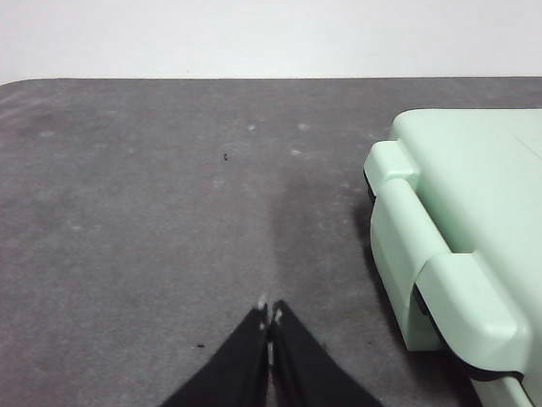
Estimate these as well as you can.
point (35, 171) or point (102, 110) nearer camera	point (35, 171)
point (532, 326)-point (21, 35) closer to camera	point (532, 326)
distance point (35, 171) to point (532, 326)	43 cm
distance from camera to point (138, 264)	31 cm
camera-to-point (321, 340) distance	26 cm
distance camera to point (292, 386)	8 cm
